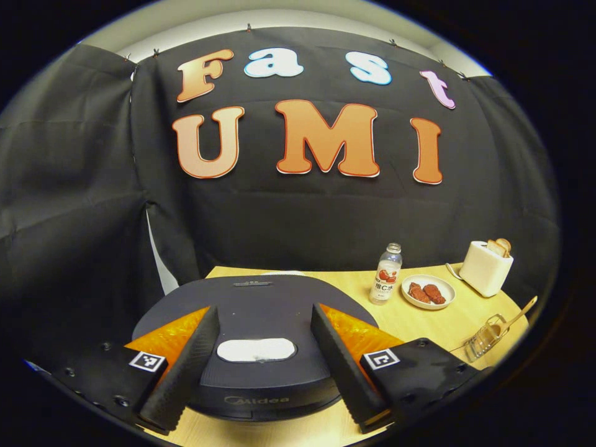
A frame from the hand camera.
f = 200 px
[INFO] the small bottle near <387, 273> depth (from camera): 474 millimeters
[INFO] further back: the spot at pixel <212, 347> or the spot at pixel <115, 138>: the spot at pixel <115, 138>
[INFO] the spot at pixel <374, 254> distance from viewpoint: 735 millimeters
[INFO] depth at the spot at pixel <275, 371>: 93 millimeters
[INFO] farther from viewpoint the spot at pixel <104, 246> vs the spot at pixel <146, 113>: the spot at pixel <146, 113>
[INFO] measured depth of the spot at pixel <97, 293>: 391 millimeters
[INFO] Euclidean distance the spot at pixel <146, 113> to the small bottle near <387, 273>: 1185 millimeters
